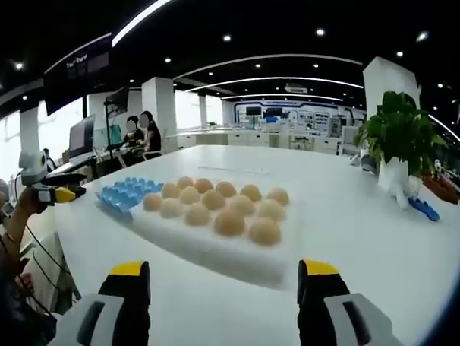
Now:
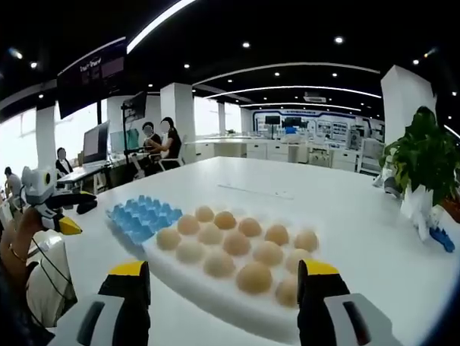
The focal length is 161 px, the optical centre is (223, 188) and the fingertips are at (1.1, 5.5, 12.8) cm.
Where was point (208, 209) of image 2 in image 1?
[189, 179]
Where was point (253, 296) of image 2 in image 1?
[229, 237]
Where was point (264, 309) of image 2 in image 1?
[240, 249]
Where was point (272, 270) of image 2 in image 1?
[246, 218]
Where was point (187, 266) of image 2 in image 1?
[170, 220]
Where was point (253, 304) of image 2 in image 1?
[229, 245]
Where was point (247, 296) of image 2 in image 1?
[223, 237]
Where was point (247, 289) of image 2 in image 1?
[222, 232]
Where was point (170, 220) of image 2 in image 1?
[154, 192]
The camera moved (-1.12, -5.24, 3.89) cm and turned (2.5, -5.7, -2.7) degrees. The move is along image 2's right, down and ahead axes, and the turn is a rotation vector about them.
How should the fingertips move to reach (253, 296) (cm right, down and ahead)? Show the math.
Match in image 1: (229, 237)
Lens distortion: too large to triangulate
Estimated depth ≈ 15.4 cm
Right of the camera ≈ 3.5 cm
Down from the camera ≈ 12.5 cm
From the fingertips = (right, down, depth) - fingertips = (3.5, 12.5, 15.4) - (1.1, 5.5, 12.8) = (2.4, 7.0, 2.6) cm
Between the fingers? no
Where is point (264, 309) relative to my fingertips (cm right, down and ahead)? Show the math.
Match in image 1: (240, 249)
Lens distortion: too large to triangulate
Estimated depth ≈ 13.6 cm
Right of the camera ≈ 4.5 cm
Down from the camera ≈ 13.4 cm
From the fingertips = (right, down, depth) - fingertips = (4.5, 13.4, 13.6) - (1.1, 5.5, 12.8) = (3.4, 7.9, 0.8) cm
Between the fingers? no
